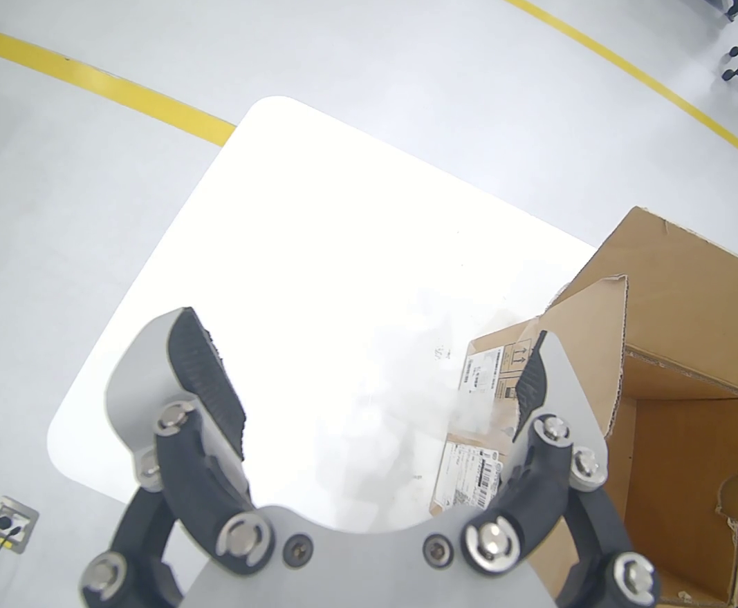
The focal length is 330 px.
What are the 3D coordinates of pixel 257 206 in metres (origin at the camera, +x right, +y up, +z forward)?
(-0.157, 0.138, 0.471)

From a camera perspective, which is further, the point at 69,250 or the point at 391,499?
the point at 69,250

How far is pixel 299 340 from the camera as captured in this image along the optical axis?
43.4 centimetres

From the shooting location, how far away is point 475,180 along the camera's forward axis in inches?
51.75

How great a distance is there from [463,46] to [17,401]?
2.109m

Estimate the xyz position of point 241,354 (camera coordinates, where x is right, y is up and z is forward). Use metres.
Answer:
(-0.163, -0.065, 0.417)

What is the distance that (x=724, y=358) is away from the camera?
0.319 m

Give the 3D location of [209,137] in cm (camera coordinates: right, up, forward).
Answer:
(-55.7, 58.2, 115.2)

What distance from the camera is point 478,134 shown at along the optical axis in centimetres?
137.5

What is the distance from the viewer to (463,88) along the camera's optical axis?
1420mm

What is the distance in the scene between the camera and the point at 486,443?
1.105ft

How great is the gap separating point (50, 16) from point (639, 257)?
2035 mm

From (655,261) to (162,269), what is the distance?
0.536 metres

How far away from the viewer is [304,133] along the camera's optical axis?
513 millimetres

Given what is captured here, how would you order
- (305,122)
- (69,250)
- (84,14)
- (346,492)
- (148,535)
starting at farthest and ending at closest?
(84,14) > (69,250) > (305,122) > (346,492) > (148,535)

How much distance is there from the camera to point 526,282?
51.4 centimetres

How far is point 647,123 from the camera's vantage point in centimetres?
161.5

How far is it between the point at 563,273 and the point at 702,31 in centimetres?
307.8

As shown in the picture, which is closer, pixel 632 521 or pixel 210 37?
pixel 632 521

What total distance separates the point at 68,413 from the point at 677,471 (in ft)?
2.519

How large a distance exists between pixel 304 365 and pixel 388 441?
14.7 centimetres

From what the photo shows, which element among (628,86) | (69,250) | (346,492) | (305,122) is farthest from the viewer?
(628,86)
